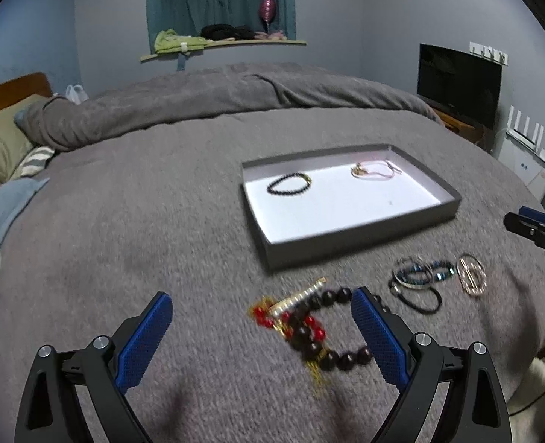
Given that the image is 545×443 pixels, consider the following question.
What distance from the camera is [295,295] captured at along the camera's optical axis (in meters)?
0.20

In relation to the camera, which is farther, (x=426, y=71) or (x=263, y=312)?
(x=426, y=71)

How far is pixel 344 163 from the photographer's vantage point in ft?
1.27

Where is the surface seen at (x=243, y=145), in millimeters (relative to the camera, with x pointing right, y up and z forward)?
(-62, 167, 486)

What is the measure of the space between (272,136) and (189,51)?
1.91 meters

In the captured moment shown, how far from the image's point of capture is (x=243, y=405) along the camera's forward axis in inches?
4.76

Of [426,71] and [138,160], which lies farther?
[426,71]

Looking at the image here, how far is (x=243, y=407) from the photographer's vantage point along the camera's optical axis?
12.0cm

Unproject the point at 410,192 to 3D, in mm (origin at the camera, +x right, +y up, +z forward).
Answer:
(220, 48, 321)

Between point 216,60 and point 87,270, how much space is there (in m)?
2.23

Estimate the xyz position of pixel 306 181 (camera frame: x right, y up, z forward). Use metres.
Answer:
(0.053, 0.061, 0.352)

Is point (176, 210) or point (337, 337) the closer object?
point (337, 337)

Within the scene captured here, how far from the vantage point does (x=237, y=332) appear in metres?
0.17

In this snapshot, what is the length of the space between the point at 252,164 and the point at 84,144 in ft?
2.49

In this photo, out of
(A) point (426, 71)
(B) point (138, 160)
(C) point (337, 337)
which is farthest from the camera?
(A) point (426, 71)

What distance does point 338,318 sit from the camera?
0.18 metres

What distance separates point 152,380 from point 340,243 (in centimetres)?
21.0

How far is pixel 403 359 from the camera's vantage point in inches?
2.36

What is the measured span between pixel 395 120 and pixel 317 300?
29.06 inches

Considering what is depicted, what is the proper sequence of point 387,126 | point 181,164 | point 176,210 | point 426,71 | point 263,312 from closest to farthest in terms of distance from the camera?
point 263,312
point 176,210
point 181,164
point 387,126
point 426,71

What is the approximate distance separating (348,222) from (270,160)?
15.7 centimetres

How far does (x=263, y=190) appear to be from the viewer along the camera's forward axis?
34.1cm

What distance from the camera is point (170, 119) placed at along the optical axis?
66.6 cm
